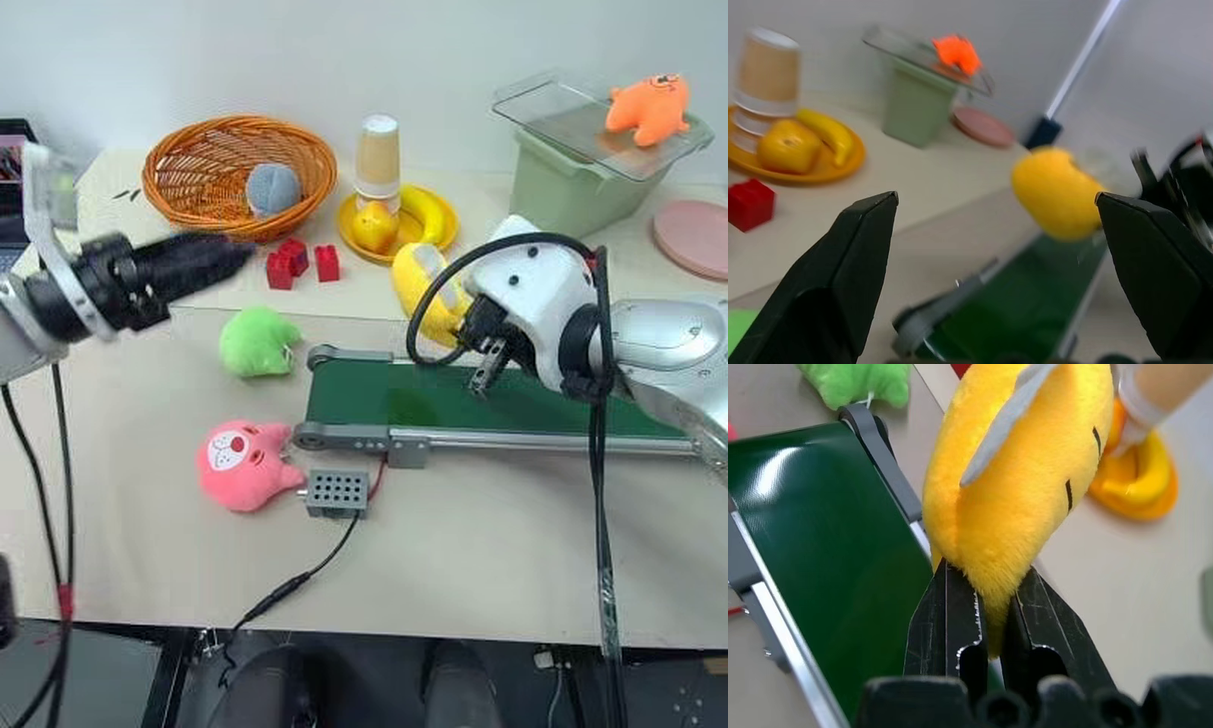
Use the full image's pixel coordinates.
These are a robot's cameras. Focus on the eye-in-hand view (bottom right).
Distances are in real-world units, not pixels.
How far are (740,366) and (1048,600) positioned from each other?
32.0 centimetres

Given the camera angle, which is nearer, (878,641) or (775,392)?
(878,641)

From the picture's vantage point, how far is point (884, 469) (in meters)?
0.210

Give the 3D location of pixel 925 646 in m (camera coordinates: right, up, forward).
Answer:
(-0.008, -0.018, 0.061)

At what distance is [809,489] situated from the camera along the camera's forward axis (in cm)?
18.5

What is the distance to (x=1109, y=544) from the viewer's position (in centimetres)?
37.2

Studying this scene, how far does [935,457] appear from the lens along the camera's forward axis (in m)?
0.089

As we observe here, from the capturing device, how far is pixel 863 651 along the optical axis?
16.4 centimetres

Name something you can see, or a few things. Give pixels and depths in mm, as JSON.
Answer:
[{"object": "yellow plush toy", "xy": [1017, 459], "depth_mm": 80}]

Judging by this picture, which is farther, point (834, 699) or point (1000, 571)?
point (834, 699)

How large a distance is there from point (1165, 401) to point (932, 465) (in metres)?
0.371

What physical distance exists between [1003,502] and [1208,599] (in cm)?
41.1

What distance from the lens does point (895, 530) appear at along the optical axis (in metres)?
0.199

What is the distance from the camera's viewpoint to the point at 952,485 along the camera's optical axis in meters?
0.081

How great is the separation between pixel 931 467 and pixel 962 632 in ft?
0.151

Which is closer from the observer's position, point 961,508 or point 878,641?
point 961,508

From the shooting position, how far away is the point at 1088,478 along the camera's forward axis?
0.093 m

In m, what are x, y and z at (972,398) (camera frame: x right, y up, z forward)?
(0.000, 0.041, 0.091)
